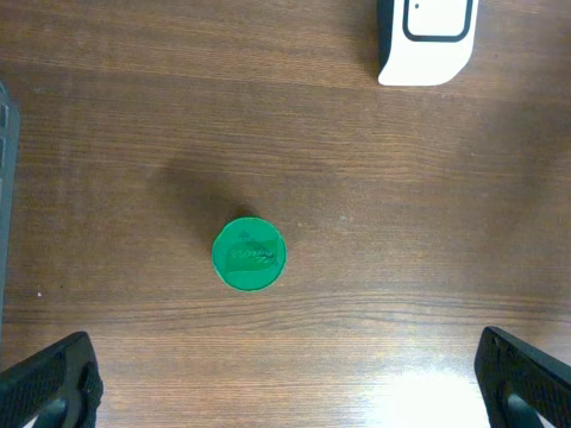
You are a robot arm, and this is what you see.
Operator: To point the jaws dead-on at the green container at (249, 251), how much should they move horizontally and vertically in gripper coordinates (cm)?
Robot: left: 3.5, down: 10.6
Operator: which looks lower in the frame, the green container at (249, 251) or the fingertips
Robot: the fingertips
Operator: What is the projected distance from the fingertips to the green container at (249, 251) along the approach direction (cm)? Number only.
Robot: 22.0
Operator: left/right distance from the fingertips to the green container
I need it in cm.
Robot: left: 3.5
